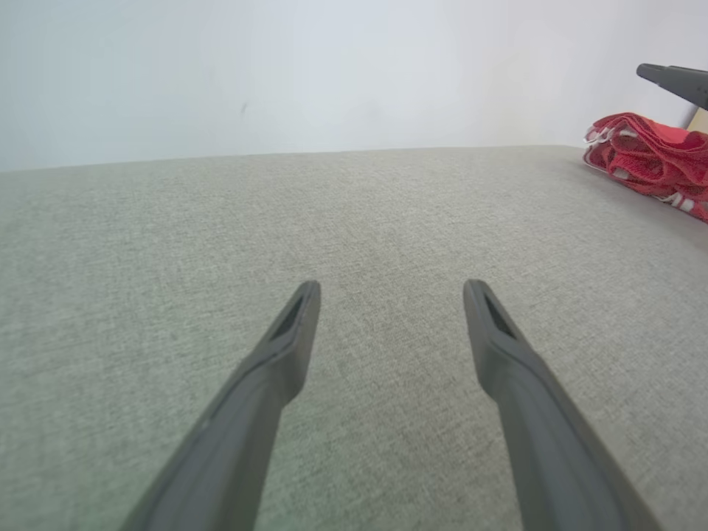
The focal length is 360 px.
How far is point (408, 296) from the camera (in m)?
0.160
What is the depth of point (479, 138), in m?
0.628
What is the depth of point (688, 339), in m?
0.175
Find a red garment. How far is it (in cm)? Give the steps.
Location: (661, 159)
Edges: (671, 204), (705, 133)
Size in pixels = √((705 − 671)² + (204 − 133)²) = 79 px
Real size ≈ 6.8 cm
Depth = focal length × real size ÷ size in pixels = 360 × 6.8 ÷ 79 = 31.0 cm
